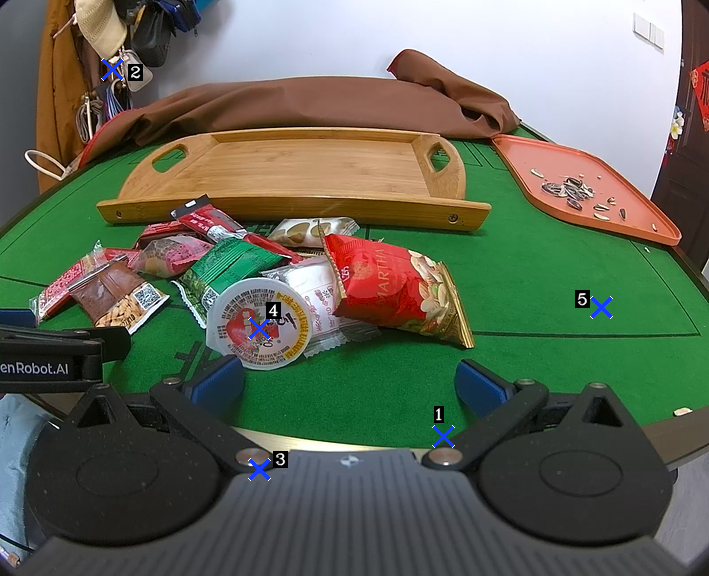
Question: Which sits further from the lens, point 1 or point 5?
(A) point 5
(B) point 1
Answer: (A) point 5

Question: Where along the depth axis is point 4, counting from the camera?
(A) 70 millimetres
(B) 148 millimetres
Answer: (B) 148 millimetres

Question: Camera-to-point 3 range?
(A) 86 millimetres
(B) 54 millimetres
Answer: (B) 54 millimetres

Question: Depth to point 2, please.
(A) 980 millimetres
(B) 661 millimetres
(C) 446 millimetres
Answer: (B) 661 millimetres

